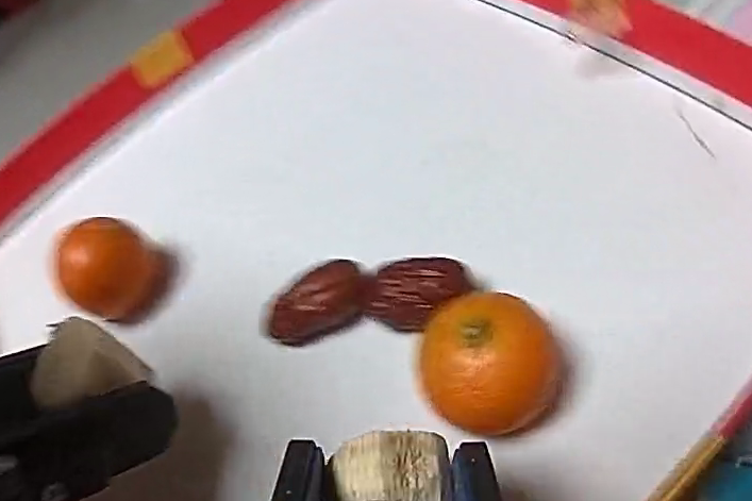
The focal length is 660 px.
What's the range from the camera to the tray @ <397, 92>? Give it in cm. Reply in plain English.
Relative to the camera, the tray @ <397, 92> sits at a depth of 23.3 cm.
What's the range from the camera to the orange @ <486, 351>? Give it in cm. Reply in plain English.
Relative to the camera, the orange @ <486, 351> sits at a depth of 13.3 cm.
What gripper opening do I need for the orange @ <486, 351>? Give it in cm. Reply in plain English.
The real width of the orange @ <486, 351> is roughly 3.1 cm.
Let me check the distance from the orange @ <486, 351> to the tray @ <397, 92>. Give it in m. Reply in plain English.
The distance from the orange @ <486, 351> to the tray @ <397, 92> is 0.132 m.
